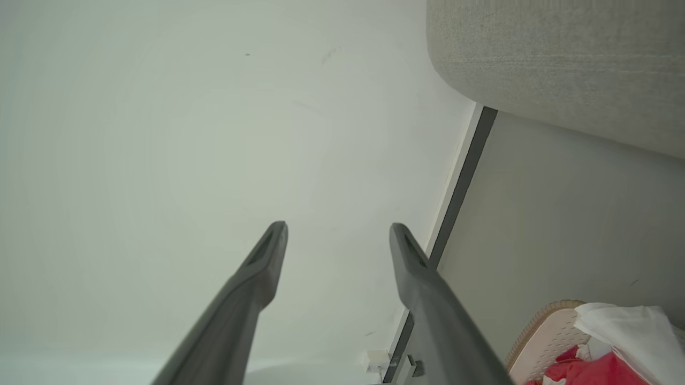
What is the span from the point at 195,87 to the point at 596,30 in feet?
2.05

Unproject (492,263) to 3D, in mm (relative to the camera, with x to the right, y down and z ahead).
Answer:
(377, 126, 647)

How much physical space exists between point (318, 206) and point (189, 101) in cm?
38.1

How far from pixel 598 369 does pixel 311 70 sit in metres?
0.69

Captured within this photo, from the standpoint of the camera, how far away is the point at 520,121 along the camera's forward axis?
578 mm

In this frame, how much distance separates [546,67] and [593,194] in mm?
377

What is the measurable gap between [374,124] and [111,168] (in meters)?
0.63

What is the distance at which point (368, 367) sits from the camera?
104.4 cm

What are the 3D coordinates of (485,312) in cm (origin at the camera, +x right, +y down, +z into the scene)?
(36.7, 25.3, 65.5)

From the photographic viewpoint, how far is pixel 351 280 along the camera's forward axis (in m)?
0.87

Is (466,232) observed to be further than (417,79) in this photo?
Yes

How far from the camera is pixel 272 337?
0.95 metres

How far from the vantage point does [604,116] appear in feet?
0.57

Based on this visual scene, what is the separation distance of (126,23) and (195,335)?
67.2 centimetres

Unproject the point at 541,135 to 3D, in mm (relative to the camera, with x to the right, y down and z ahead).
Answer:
(416, -162, 529)

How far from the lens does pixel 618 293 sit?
37.9cm

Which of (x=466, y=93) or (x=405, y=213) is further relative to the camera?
(x=405, y=213)

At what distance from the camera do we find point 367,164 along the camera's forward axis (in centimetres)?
67.4

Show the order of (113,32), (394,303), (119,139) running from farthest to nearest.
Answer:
(394,303) → (119,139) → (113,32)

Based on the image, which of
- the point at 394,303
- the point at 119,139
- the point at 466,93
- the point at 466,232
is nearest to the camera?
the point at 466,93

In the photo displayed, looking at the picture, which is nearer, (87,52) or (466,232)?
(87,52)

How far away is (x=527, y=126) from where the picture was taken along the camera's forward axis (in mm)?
562

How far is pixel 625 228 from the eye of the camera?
14.78 inches
